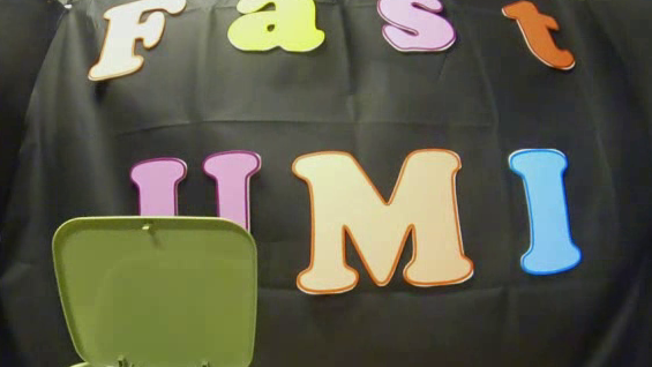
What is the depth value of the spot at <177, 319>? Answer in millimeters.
about 306 mm
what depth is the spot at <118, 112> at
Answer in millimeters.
about 741 mm
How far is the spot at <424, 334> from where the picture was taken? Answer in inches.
about 25.1 in
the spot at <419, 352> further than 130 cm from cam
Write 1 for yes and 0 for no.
0
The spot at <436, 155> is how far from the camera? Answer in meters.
about 0.715 m
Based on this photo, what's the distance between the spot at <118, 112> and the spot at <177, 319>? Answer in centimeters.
about 64.6 cm
